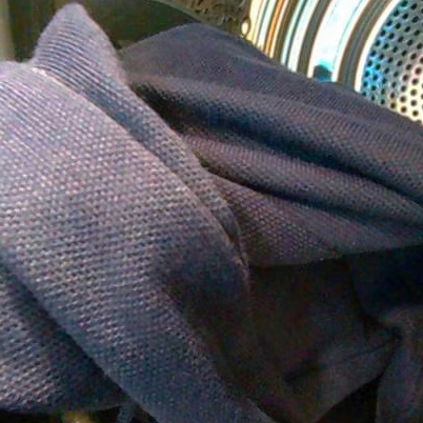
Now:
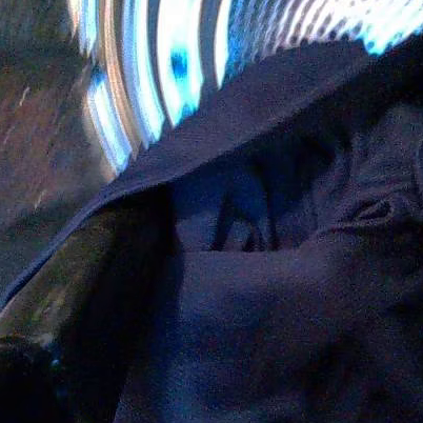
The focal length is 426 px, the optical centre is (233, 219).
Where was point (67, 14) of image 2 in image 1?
[250, 16]
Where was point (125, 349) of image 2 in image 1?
on the gripper
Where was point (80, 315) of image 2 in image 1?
on the gripper
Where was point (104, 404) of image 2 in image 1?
on the gripper
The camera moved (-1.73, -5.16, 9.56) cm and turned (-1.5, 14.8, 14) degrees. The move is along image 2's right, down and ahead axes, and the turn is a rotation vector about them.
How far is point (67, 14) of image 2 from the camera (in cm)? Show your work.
Match in image 1: (250, 16)
Lens distortion: small
With the camera's turn undone = (250, 16) rotated by (1.5, -14.8, -14) degrees = (84, 10)
Disparity in x = 84 - 67 = 17 px
Pixels from centre = 84 - 233 = -149 px
Depth = (focal length × move right - pixels from centre × move ahead) / disparity = (426 × (-1.73) - (-149) × 9.56) / 17 = (-736.98 - (-1424.44)) / 17 = 687.46 / 17 = 40.4 cm
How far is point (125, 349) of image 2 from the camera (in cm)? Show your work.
Match in image 1: it moves with the camera, so can't triangulate
Estimated depth ≈ 6.9 cm
